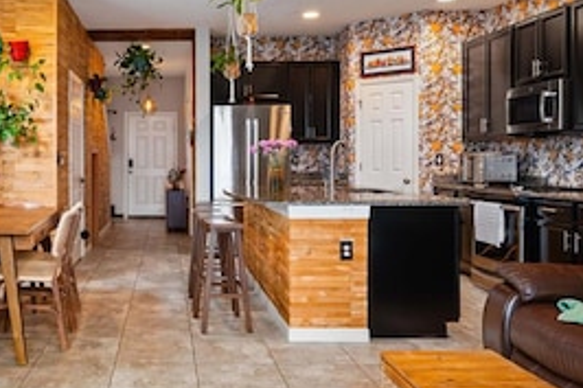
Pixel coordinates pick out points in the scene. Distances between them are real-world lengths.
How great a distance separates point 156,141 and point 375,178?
453 centimetres

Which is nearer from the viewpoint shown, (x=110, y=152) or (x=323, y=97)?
(x=323, y=97)

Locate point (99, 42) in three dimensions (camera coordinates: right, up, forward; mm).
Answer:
(-2571, 2024, 7134)

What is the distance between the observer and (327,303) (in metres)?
3.89

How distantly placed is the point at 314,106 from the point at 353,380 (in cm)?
487

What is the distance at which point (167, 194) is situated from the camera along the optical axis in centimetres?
863

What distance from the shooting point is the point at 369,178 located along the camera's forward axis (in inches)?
290

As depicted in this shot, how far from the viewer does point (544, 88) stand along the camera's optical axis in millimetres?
5406

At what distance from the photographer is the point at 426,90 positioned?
22.5 feet

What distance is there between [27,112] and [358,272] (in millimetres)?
2985

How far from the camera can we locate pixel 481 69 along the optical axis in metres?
6.26

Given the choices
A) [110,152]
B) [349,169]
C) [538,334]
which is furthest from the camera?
[110,152]

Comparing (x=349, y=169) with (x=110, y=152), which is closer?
(x=349, y=169)

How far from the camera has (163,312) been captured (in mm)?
4277

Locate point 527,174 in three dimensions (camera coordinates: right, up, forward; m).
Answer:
(2.14, 0.25, 6.27)

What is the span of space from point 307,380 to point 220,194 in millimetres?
4248

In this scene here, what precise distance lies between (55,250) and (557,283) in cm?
264

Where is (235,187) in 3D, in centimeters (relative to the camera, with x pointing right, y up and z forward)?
(-76, 10, 720)

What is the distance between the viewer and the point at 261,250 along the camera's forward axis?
476 cm

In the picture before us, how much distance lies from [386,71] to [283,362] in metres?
4.46

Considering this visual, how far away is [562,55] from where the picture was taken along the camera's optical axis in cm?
522

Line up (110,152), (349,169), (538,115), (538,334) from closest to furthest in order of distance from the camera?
1. (538,334)
2. (538,115)
3. (349,169)
4. (110,152)
